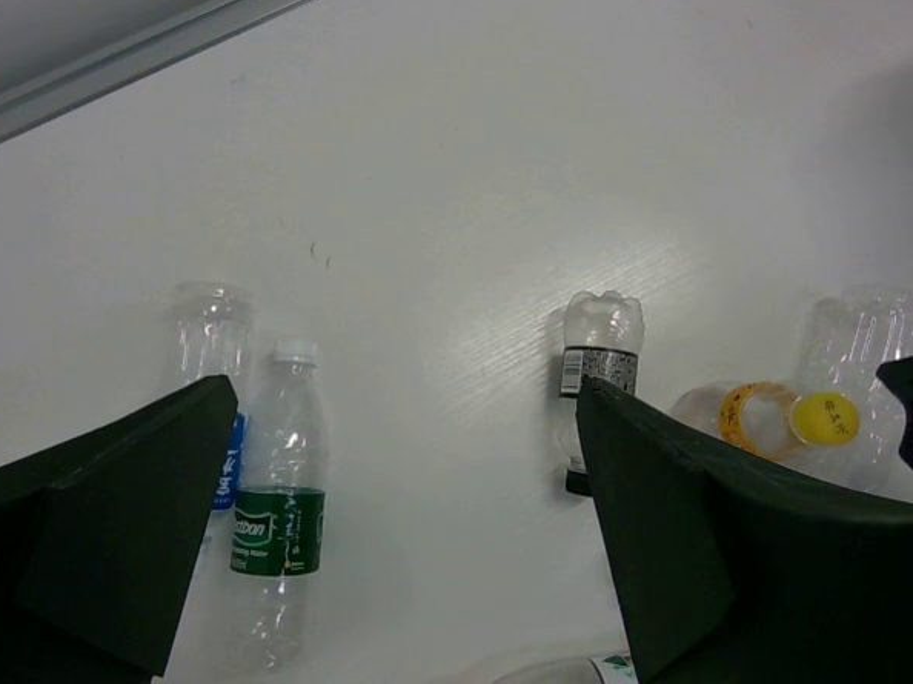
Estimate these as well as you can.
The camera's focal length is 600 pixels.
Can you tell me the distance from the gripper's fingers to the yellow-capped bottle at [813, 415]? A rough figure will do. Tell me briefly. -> Close to 12in.
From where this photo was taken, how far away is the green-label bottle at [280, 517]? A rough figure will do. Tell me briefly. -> Maybe 16in.
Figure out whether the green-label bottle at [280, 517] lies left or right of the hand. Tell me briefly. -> Left!
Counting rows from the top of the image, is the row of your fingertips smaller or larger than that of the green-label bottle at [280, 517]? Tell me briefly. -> The row number is smaller for the fingertips.
